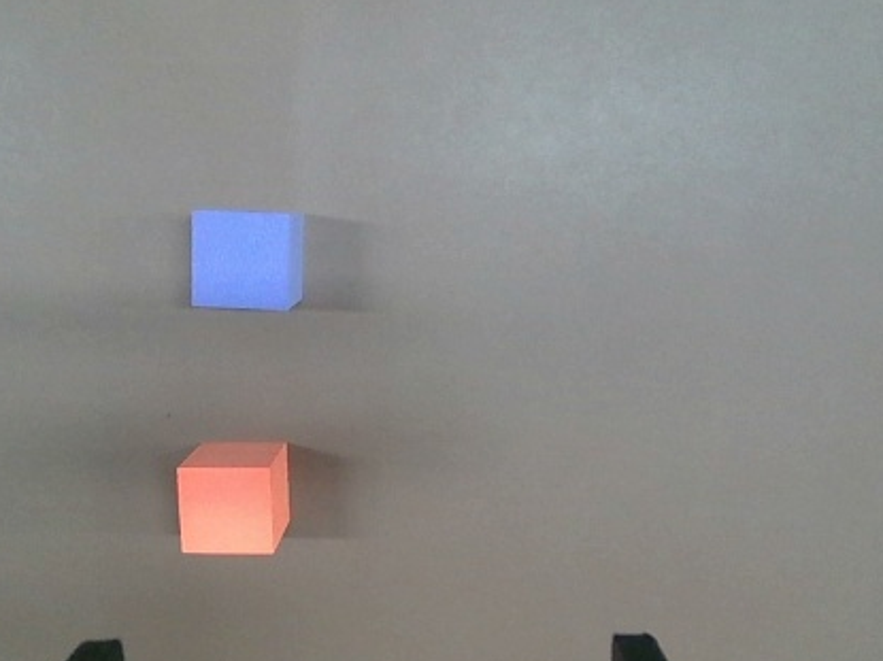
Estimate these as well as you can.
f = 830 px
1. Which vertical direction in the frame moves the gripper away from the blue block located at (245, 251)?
Down
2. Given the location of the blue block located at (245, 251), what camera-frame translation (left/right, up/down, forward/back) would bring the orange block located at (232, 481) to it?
Right by 1.6 cm, up by 14.6 cm, back by 3.3 cm
